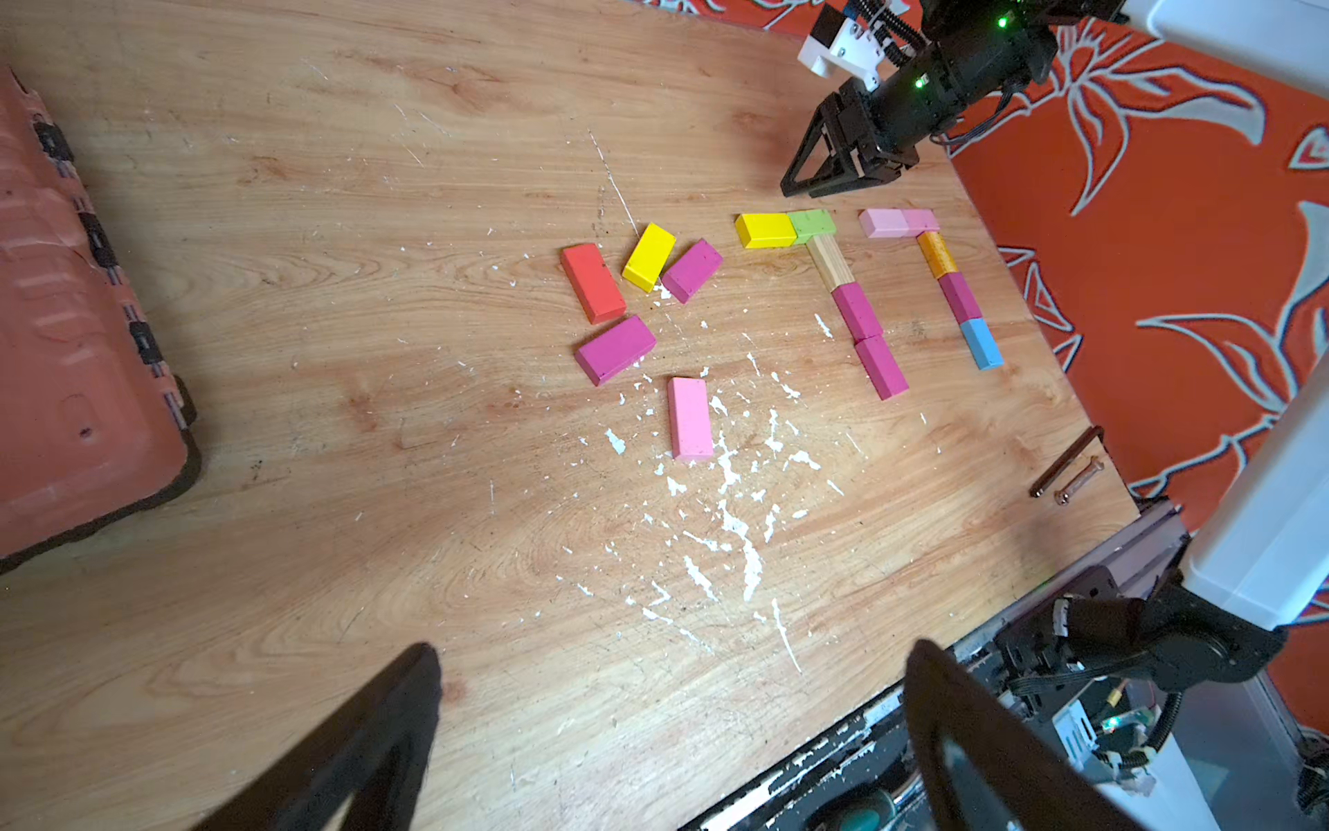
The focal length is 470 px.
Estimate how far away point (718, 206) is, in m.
0.475
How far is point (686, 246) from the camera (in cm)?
44.1
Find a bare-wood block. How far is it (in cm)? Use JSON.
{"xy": [831, 260], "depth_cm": 49.7}
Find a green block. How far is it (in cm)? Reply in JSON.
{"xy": [812, 224], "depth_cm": 49.9}
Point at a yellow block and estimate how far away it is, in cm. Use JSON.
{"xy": [763, 230], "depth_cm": 46.4}
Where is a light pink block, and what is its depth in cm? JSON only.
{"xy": [691, 417], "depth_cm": 36.4}
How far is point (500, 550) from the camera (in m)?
0.294
